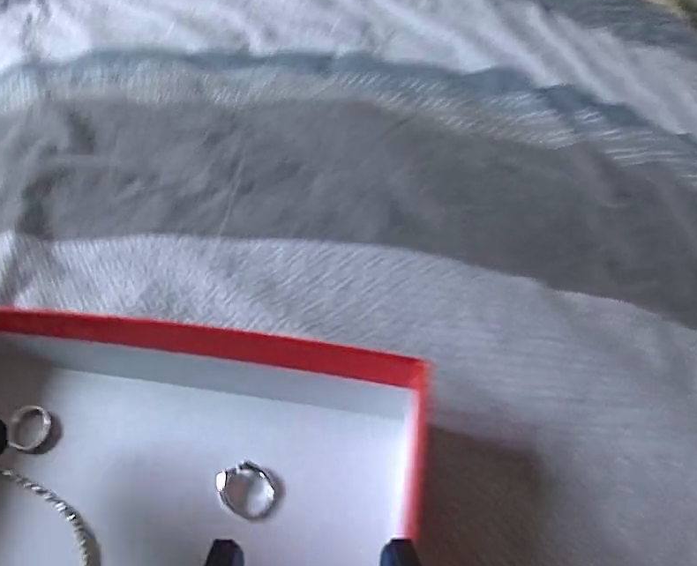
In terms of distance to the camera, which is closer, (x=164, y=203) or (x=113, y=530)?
(x=113, y=530)

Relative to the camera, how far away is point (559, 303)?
241mm

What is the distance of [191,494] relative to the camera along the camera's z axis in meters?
0.17

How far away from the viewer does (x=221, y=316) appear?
0.23 meters

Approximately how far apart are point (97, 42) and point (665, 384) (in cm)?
55.5

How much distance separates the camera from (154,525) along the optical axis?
166mm

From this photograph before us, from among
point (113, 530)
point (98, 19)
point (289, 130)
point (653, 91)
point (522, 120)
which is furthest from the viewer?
point (98, 19)

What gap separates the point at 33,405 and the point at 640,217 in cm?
34.1

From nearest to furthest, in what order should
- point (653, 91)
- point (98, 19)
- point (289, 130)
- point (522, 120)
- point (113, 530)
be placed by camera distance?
1. point (113, 530)
2. point (289, 130)
3. point (522, 120)
4. point (653, 91)
5. point (98, 19)

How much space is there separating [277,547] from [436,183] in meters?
0.21

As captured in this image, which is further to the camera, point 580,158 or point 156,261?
point 580,158

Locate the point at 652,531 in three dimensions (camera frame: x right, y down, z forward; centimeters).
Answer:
(11.9, 8.7, 16.7)

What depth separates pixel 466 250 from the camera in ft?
0.86

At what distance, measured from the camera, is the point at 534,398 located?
0.20 m

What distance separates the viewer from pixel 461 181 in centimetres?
30.4

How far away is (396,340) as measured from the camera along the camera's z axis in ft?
0.72

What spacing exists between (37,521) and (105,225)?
16.1cm

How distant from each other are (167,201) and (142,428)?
138 mm

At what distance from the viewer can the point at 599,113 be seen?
0.40 m

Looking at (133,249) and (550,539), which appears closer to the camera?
(550,539)

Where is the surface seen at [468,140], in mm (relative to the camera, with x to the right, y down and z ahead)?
(77, -95, 340)

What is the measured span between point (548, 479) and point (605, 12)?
2.705ft

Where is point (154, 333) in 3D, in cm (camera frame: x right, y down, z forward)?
(-6.9, 1.6, 18.6)
